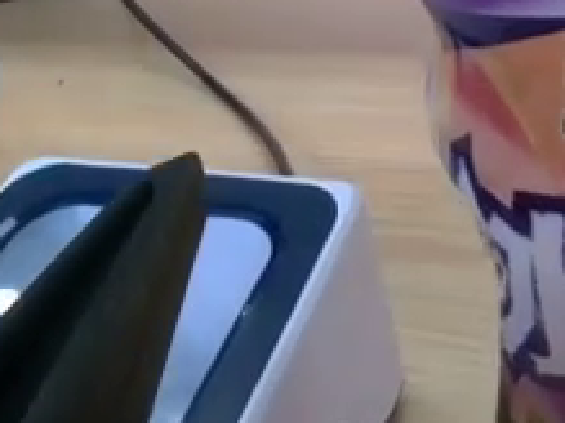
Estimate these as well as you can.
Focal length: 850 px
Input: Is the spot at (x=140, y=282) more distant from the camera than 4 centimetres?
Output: yes
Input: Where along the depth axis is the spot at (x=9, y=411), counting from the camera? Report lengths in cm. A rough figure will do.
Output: around 9 centimetres
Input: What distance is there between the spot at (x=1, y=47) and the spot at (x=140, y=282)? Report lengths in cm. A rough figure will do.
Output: around 43 centimetres
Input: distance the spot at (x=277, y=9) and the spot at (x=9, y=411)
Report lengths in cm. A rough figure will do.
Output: around 42 centimetres
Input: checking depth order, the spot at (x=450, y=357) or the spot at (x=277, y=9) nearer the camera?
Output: the spot at (x=450, y=357)
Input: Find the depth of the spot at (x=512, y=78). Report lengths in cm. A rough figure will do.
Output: around 7 centimetres
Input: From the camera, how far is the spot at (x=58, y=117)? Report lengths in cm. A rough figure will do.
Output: around 42 centimetres
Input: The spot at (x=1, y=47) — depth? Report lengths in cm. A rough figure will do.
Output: around 50 centimetres
